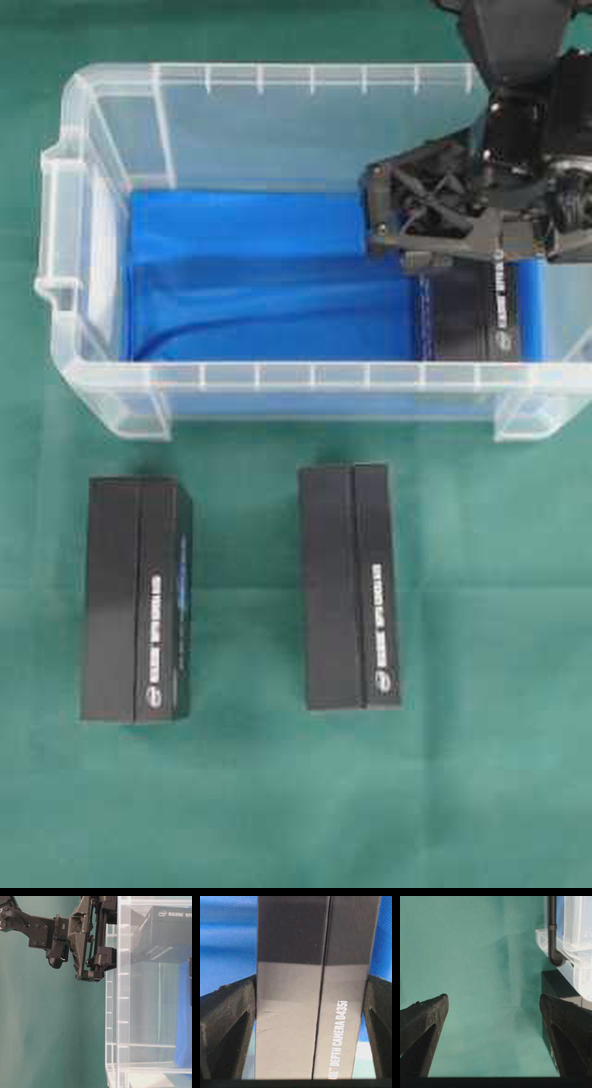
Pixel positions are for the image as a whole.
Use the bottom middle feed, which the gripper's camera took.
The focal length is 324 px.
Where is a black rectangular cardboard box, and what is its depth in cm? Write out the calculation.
Position in the image: (318, 974)
Opposite edges: (257, 966), (368, 968)
Size in pixels = √((368 - 257)² + (968 - 966)²) = 111 px
Actual size ≈ 4.8 cm
Depth = focal length · actual size / size in pixels = 324 · 4.8 / 111 = 14.0 cm
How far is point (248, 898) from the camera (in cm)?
22.4
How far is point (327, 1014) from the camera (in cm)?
15.0
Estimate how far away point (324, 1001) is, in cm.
14.7
